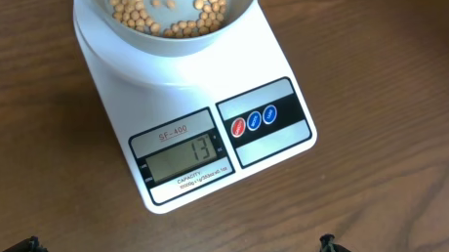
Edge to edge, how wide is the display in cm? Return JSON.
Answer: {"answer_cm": 2.1}
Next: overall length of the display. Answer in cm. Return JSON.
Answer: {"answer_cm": 5.1}
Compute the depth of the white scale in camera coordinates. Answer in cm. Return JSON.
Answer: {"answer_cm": 24.7}
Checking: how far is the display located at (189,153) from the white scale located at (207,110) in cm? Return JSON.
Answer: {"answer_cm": 3.6}
